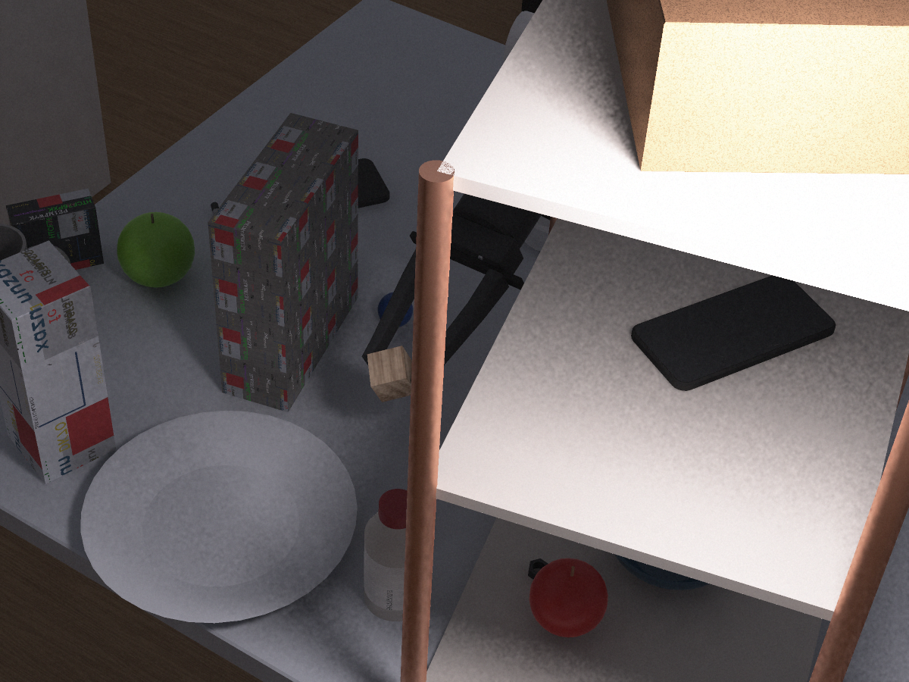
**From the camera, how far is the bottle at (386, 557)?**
~1.22 m

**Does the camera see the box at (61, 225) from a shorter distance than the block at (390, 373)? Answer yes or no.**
no

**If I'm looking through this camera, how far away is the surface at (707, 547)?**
~1.01 m

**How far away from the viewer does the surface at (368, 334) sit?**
~1.52 m

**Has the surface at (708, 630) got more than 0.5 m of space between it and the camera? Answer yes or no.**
yes

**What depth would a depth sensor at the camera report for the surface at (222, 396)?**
~1.45 m

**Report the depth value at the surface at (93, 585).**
~2.42 m

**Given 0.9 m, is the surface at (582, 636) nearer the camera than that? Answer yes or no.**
no

